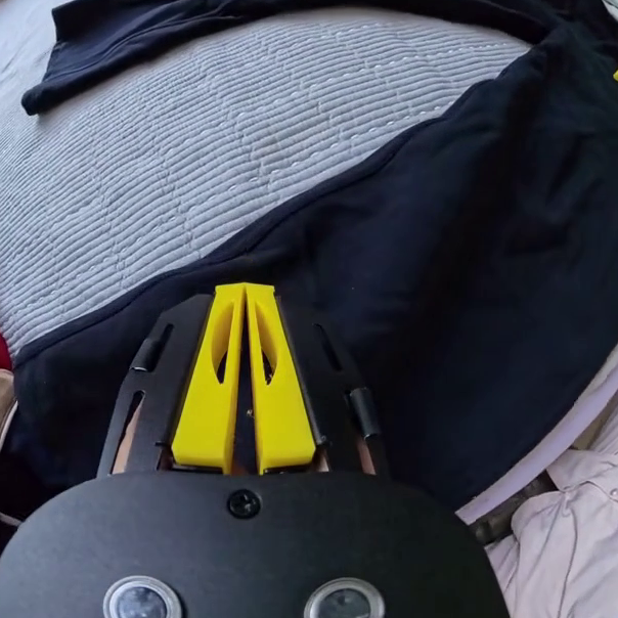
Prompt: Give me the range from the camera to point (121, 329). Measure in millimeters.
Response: 177 millimeters.

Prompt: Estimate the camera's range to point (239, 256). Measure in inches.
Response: 8.0 inches.

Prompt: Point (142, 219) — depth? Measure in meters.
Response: 0.216 meters.

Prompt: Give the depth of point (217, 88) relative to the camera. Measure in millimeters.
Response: 229 millimeters.

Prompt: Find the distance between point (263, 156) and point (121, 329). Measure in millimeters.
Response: 183 millimeters.

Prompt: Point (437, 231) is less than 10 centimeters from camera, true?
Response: No.

